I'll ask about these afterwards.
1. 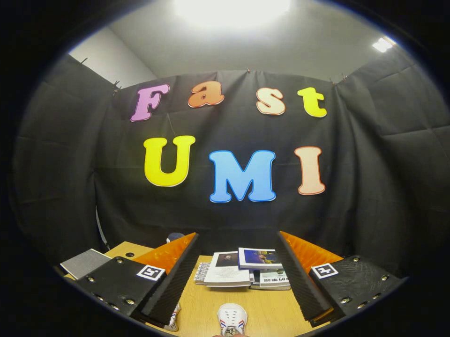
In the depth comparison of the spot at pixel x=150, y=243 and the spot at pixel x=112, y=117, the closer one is the spot at pixel x=150, y=243.
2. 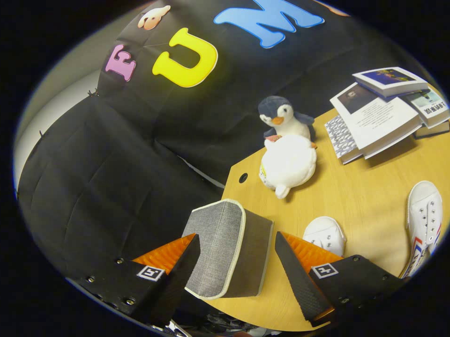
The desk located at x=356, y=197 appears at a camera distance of 23.0 centimeters.
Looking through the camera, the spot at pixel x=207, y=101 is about 64.7 centimeters away.
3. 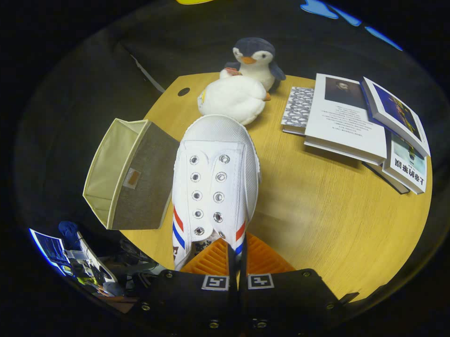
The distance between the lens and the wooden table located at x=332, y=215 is 18.7 centimeters.
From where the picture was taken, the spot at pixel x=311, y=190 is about 21.7 centimeters away.
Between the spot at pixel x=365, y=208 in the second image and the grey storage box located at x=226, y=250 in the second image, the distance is 29.2 centimeters.
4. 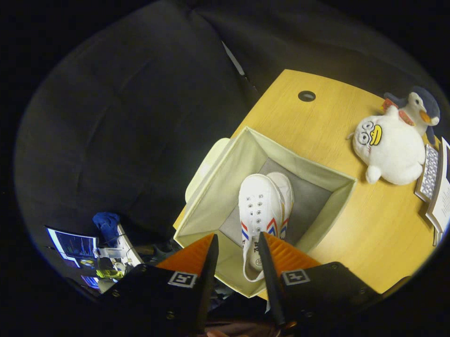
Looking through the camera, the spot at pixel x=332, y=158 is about 30.0 centimeters away.
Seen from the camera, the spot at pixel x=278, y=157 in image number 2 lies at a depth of 37.6 centimeters.
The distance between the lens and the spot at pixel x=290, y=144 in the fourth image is 36.5 centimeters.
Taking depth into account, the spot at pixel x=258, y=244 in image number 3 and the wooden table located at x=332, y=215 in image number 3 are 16.5 centimeters apart.
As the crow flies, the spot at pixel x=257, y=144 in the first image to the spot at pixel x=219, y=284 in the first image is 77.0 centimeters.
